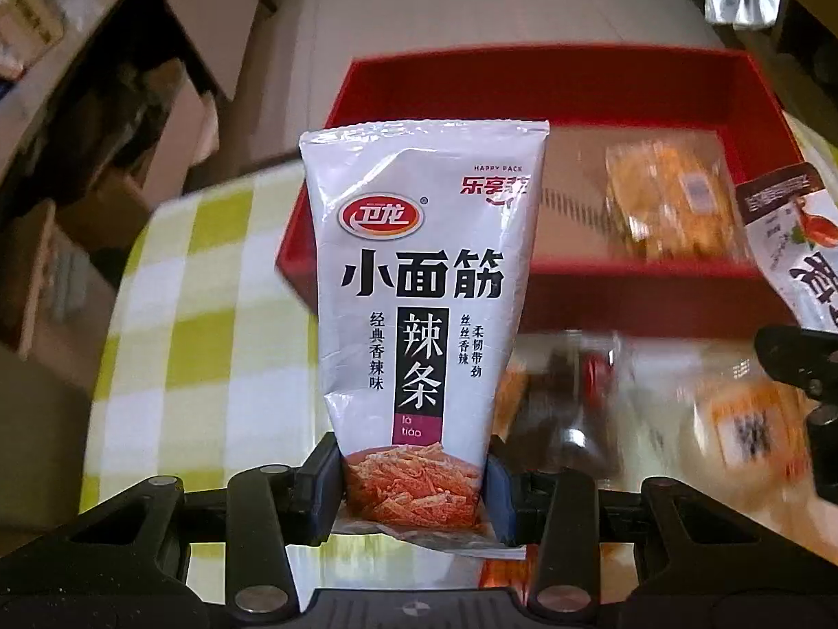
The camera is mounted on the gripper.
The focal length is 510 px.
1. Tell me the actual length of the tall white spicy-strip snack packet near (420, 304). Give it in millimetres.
About 110 millimetres, I think.
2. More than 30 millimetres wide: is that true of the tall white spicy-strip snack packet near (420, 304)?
yes
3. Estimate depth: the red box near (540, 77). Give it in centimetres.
It's about 31.5 centimetres away.
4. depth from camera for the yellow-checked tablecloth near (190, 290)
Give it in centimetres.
I'd estimate 35.0 centimetres.
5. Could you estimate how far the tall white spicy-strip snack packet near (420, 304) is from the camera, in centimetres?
It's 13.1 centimetres away.
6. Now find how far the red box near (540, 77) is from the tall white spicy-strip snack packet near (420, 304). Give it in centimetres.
They're about 26.1 centimetres apart.
